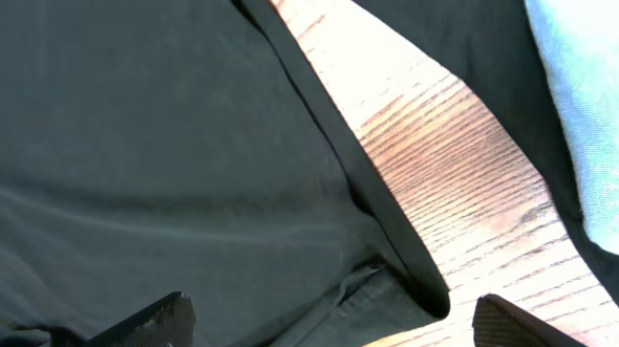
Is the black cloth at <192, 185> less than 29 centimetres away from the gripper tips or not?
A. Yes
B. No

A

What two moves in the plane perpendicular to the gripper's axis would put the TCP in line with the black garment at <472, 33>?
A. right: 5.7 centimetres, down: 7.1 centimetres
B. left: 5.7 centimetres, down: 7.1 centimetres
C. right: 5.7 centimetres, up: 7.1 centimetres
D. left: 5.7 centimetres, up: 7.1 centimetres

C

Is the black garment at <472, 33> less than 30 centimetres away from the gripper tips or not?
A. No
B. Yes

B

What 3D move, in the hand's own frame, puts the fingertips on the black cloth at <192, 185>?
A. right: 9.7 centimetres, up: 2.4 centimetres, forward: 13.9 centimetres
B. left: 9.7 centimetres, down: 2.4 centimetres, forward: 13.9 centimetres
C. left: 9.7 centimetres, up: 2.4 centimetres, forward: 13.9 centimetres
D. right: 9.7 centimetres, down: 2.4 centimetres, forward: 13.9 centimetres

B

